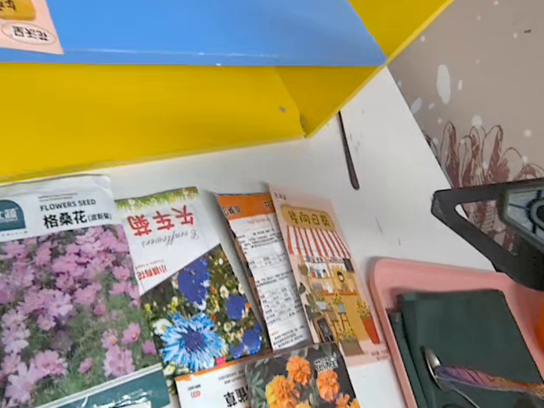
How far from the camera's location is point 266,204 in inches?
21.65

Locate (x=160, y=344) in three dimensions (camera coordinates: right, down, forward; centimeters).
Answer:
(-8.4, 9.5, 40.9)

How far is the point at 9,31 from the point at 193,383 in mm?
266

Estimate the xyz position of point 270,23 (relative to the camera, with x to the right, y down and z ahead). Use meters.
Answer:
(-0.002, -0.151, 0.451)

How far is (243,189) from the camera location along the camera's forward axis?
1.797 feet

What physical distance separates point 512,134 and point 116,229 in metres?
0.666

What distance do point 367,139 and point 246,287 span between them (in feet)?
1.127

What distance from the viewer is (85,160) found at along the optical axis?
436mm

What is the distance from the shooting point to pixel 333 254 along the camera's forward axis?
573 mm

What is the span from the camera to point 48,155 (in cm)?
41.6

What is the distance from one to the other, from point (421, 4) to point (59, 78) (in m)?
0.364

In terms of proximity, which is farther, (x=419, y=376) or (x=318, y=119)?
(x=318, y=119)

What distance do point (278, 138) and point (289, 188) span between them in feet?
0.212

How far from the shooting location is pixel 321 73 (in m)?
0.626

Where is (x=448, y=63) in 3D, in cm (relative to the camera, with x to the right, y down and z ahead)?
(31.0, -23.6, 91.7)

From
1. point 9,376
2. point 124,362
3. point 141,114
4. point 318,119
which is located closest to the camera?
point 9,376

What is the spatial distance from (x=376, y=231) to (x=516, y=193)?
40.6 centimetres

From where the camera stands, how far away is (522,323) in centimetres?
74.2

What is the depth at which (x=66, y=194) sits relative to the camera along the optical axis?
0.408 meters

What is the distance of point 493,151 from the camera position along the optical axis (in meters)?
0.864

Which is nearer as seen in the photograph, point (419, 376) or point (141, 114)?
point (141, 114)

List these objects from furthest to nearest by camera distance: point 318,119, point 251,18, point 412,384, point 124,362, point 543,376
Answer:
point 543,376
point 318,119
point 412,384
point 251,18
point 124,362
